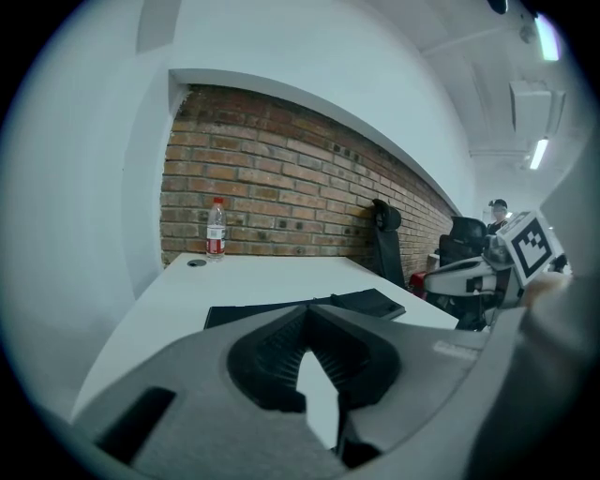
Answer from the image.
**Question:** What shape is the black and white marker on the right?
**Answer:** square

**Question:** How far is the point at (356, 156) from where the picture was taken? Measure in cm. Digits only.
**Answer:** 68.1

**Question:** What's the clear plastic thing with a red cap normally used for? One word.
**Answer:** drinking

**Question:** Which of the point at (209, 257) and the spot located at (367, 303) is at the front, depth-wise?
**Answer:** spot located at (367, 303)

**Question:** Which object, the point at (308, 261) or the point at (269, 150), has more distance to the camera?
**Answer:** point at (308, 261)

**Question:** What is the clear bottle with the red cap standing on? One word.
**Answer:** table

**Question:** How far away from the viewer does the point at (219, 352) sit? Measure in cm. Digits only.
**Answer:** 4.8

